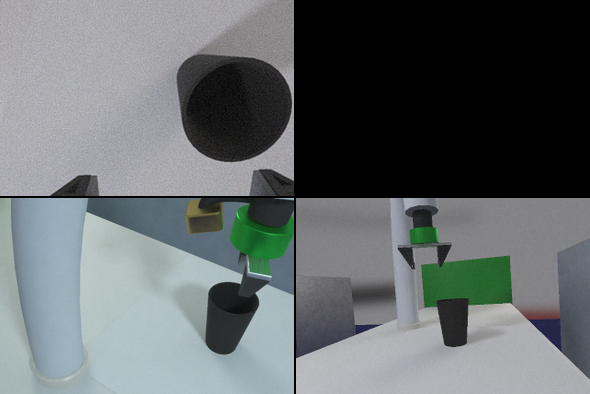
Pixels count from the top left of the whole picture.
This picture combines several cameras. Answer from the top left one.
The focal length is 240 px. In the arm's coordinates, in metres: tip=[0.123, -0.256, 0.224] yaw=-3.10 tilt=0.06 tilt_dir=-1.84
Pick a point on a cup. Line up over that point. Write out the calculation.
Cup: at (232, 105)
Where the gripper would land: (152, 75)
Gap right in the picture ≈ 0.078 m
Gap up in the picture ≈ -0.024 m
Picture right, in the arm's axes = (cos(yaw), sin(yaw)) = (cos(-3.10), sin(-3.10)) = (-0.999, -0.042)
Picture up, in the arm's axes = (-sin(yaw), cos(yaw)) = (0.042, -0.999)
Move = gap right × picture right + gap up × picture up = 0.078 × (-0.999, -0.042) + (-0.024) × (0.042, -0.999) = (-0.079, 0.021) m
Goal = tip + move = (0.123, -0.256) + (-0.079, 0.021) = (0.044, -0.235) m
Length of the move = √((-0.079)² + 0.021²) = 0.082 m
Lined up before moving (within 0.02 m)? 0.082 ≥ 0.02, so no
